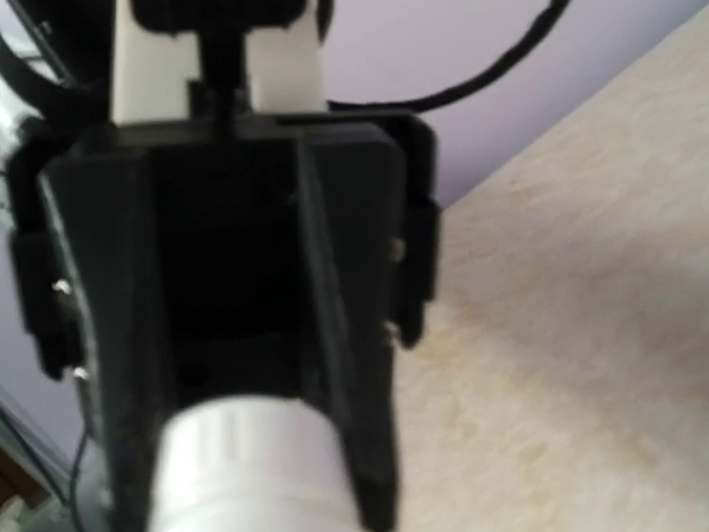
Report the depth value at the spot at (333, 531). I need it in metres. 0.087
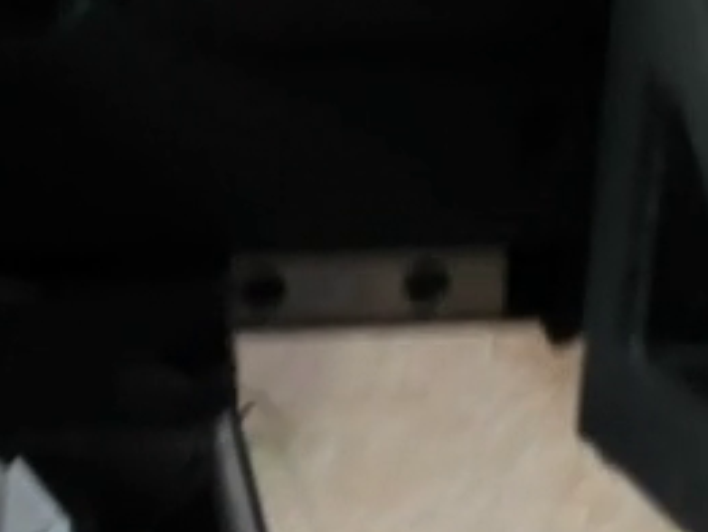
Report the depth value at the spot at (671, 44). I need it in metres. 0.120
